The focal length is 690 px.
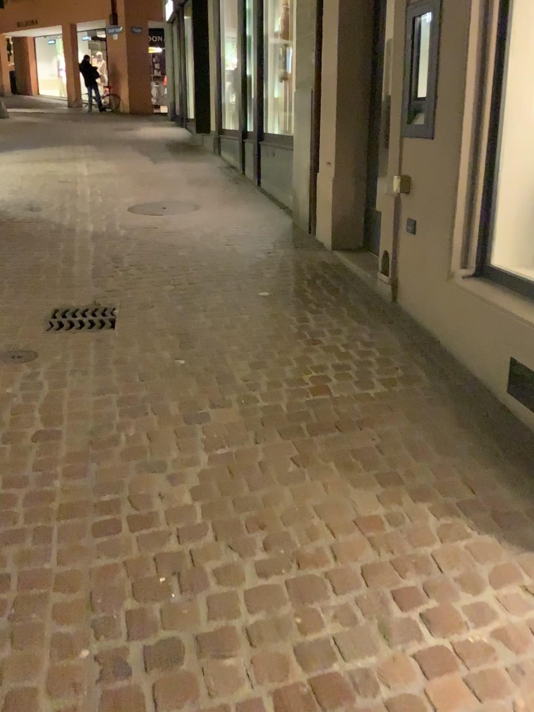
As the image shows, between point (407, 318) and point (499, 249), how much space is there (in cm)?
68

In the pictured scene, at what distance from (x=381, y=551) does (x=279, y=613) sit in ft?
1.25

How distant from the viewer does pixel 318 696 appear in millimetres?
1566

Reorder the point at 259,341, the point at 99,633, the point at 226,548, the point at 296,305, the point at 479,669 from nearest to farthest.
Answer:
the point at 479,669 < the point at 99,633 < the point at 226,548 < the point at 259,341 < the point at 296,305

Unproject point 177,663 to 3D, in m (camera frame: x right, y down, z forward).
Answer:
(-0.21, 0.73, 1.67)

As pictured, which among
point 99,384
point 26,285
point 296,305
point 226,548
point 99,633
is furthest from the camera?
point 26,285

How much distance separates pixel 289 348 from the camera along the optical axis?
11.4ft

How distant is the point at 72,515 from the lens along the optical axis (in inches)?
86.9

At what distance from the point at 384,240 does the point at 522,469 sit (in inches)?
80.8

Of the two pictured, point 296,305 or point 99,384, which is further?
point 296,305

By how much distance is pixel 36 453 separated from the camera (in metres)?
2.55

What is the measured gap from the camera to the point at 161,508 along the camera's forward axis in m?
2.25

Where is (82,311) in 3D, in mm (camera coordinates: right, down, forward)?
(-1058, -253, 4002)

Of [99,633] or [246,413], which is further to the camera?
[246,413]

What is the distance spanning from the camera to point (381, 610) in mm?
1795

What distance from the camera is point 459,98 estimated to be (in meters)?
3.13

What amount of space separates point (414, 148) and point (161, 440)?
83.6 inches

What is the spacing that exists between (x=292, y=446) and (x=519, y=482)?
80cm

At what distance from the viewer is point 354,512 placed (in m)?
2.20

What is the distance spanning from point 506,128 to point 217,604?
2.47 meters

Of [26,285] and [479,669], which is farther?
[26,285]

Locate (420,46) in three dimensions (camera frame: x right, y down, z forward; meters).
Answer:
(0.78, -1.58, 3.51)

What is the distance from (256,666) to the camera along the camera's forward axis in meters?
1.65
